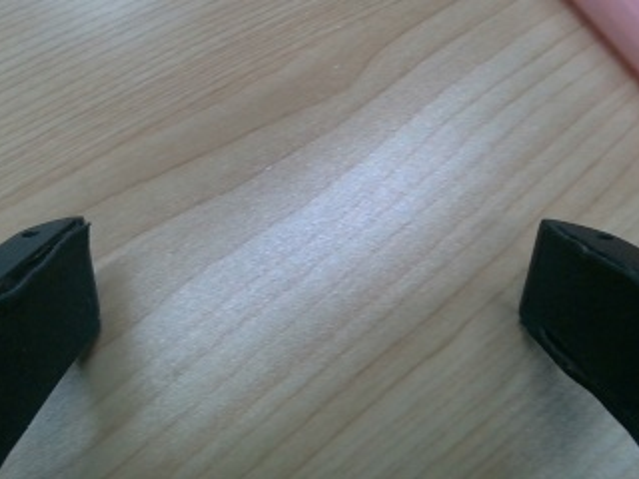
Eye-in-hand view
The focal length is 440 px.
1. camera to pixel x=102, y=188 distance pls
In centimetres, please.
10.5 centimetres
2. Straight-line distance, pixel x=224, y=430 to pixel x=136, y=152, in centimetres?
7.2 centimetres
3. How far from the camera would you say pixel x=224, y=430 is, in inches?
3.5 inches
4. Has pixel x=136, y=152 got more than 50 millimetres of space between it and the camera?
yes
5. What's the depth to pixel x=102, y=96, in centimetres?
11.6 centimetres
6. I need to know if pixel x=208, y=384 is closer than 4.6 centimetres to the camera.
no
